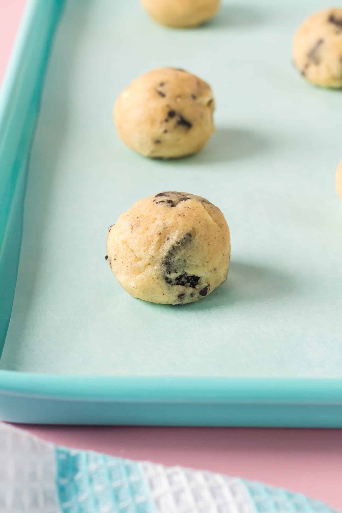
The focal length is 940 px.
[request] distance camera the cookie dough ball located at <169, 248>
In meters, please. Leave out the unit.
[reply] 0.291
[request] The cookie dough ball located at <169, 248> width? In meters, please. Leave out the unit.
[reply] 0.039
